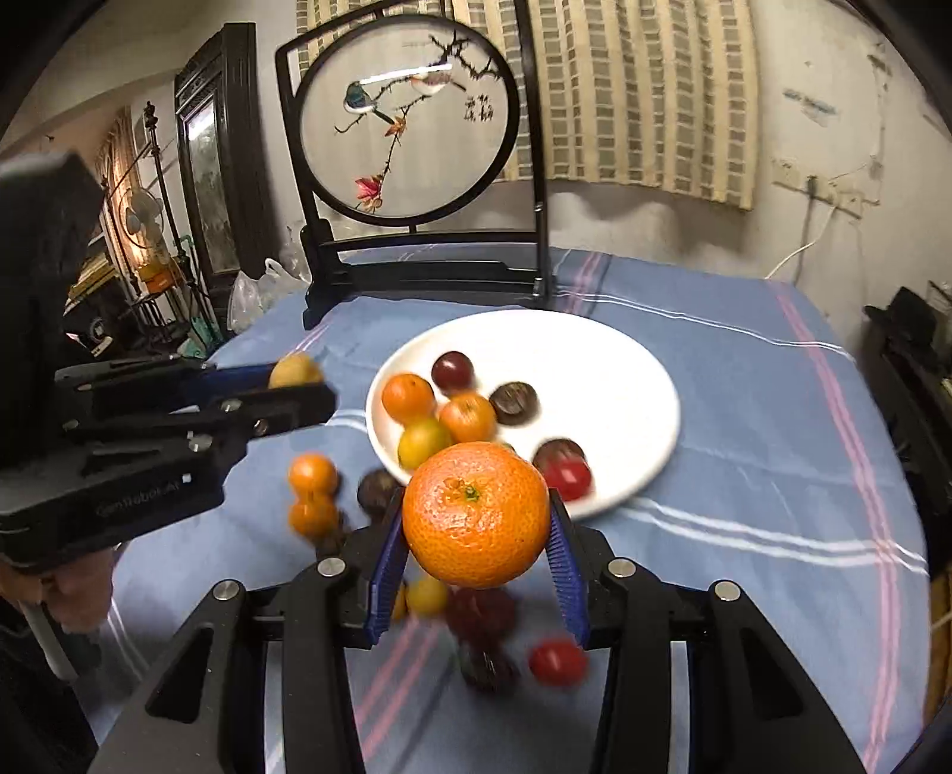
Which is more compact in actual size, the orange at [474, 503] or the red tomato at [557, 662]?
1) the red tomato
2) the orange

1

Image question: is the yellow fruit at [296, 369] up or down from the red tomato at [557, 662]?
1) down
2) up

2

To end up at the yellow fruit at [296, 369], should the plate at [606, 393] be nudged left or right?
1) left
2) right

1

